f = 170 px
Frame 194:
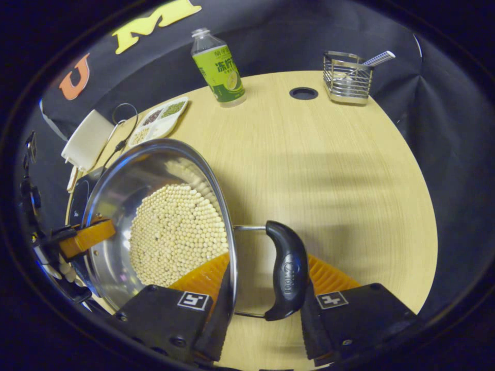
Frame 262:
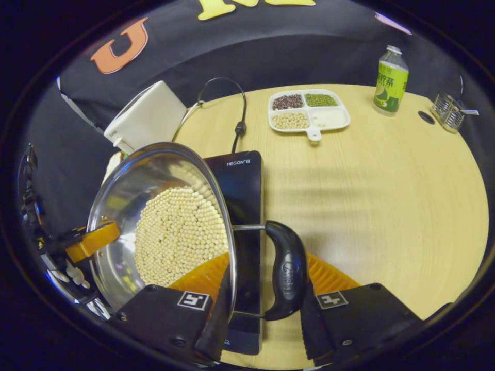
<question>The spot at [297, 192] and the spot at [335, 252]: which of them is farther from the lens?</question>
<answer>The spot at [297, 192].</answer>
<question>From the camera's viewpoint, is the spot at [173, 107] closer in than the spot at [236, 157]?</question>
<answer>No.</answer>
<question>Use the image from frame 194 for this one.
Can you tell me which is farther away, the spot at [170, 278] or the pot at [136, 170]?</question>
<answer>The pot at [136, 170].</answer>
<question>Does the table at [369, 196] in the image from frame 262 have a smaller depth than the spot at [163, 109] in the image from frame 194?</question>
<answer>Yes.</answer>
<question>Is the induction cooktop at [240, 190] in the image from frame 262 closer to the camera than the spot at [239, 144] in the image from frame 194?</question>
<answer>Yes.</answer>
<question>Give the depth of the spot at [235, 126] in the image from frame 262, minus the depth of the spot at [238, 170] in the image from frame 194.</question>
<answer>12.6 centimeters.</answer>
